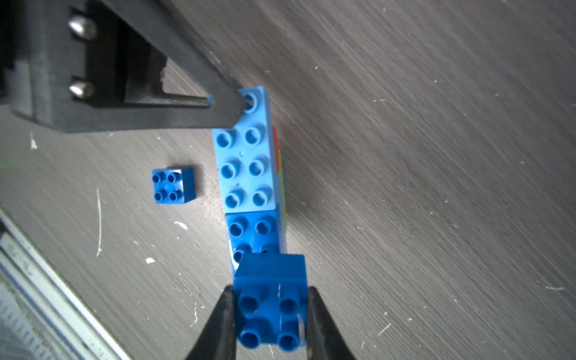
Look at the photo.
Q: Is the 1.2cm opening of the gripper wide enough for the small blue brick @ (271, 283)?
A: No.
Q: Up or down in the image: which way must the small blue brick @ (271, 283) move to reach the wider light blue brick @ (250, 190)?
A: Up.
